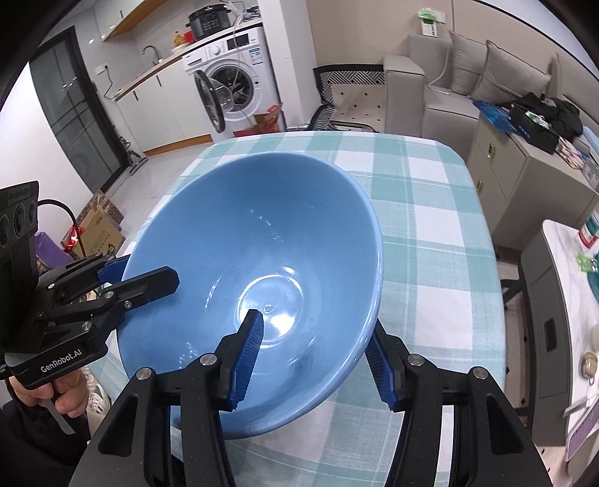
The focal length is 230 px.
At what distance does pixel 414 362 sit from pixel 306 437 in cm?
18.9

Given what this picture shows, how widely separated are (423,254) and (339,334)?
22.2 centimetres

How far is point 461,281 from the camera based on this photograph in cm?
25.2

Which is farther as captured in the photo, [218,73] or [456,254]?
[218,73]

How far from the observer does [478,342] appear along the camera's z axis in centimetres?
20.4

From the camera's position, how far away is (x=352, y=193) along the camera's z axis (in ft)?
0.36

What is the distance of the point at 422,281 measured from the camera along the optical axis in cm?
26.2

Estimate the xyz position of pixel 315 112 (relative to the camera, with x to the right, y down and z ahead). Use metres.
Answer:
(0.037, -1.089, 1.454)

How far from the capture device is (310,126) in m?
1.37

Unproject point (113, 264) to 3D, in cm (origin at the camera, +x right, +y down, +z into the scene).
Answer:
(-15.3, 0.4, 12.9)

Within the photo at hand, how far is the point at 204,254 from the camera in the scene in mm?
170

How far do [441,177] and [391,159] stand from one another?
107 millimetres

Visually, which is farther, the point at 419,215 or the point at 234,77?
the point at 234,77

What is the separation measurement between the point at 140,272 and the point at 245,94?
1519 mm

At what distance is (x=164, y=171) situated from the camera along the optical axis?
1.58 m

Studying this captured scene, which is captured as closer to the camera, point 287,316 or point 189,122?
point 287,316

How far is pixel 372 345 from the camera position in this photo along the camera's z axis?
3.58 inches

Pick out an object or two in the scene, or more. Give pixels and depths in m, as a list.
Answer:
- large blue bowl (255, 232): 0.175 m
- washing machine (232, 82): 1.083 m
- checked tablecloth (431, 232): 0.300 m
